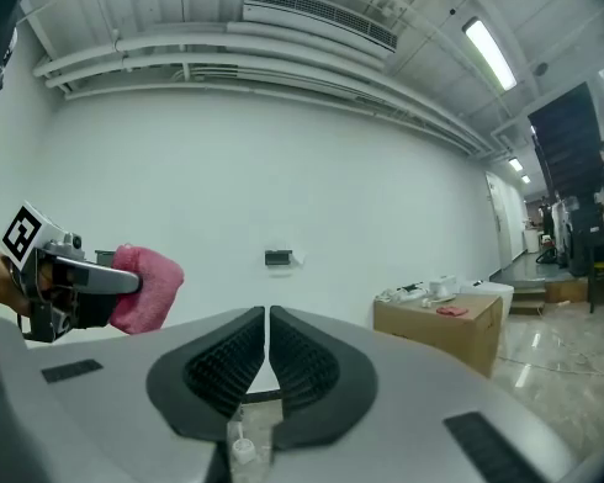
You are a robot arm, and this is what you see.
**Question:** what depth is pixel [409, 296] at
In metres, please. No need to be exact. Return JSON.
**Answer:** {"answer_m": 1.44}

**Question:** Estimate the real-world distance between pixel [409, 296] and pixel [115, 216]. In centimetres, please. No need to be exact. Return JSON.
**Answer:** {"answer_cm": 227}

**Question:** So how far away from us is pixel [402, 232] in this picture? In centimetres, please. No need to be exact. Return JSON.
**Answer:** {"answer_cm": 175}

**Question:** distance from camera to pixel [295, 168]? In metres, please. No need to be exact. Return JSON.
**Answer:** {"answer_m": 1.40}

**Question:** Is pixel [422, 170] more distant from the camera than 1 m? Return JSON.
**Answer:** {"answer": true}

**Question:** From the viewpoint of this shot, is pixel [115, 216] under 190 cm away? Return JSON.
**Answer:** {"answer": true}

